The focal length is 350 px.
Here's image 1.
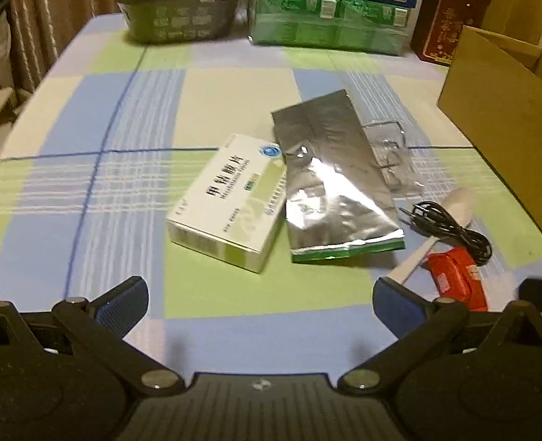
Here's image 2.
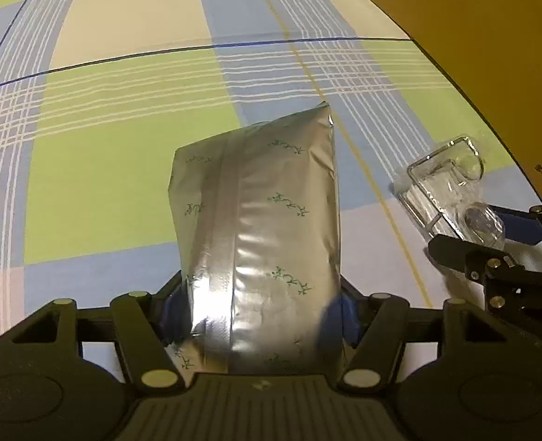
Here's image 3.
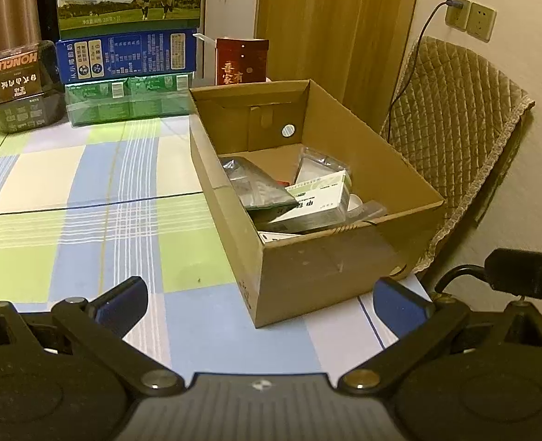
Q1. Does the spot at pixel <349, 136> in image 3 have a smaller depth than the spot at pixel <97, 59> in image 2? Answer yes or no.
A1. No

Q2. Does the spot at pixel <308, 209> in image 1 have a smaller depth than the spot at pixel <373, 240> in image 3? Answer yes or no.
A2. Yes

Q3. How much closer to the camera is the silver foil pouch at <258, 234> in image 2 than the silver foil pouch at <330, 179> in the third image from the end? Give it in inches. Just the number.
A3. 5.6

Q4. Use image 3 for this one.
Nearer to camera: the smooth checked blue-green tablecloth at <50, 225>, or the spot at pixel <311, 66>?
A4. smooth checked blue-green tablecloth at <50, 225>

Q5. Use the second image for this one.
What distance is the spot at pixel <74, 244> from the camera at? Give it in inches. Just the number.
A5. 7.0

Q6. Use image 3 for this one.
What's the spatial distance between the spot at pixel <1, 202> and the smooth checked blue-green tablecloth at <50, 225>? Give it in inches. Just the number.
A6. 5.2

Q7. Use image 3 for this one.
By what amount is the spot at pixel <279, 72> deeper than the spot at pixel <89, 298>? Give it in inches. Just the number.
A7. 21.3

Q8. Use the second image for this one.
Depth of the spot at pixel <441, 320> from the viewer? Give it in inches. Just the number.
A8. 3.3

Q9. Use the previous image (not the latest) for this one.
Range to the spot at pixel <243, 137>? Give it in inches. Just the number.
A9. 5.4

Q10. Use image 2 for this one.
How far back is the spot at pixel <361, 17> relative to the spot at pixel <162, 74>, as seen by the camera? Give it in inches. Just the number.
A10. 3.4

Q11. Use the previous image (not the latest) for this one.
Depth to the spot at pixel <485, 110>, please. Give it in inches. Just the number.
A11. 10.5

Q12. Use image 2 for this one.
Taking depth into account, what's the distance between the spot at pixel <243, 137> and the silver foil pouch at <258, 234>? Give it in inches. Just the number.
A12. 1.7

